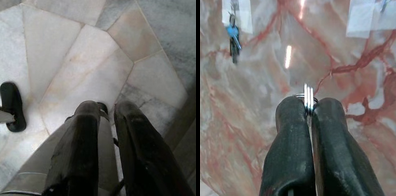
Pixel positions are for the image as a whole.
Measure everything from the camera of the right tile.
how far between point (250, 193) and point (303, 135)
I need it in centimetres. Leave out the unit. Answer: 59.8
Work out how far point (369, 62) is from the camera's viewpoint. I need it in centimetres. Leave out the unit. Answer: 27.7
Point (227, 188) from point (369, 62), distance, in centimetres? Leave out the unit. Answer: 64.6
How much depth separates point (363, 85) from point (303, 62), in centimetres? Leave out the unit. Answer: 4.8
Which of point (303, 135) and point (257, 77) is at the greater distance from the camera? Answer: point (257, 77)
Looking at this photo, what's the depth of point (250, 193), in centimetres? Leave out the unit. Answer: 57.1
Judging from the image, how far is point (363, 85) from point (303, 62), in centimetres? Leave out the unit. Answer: 11.3
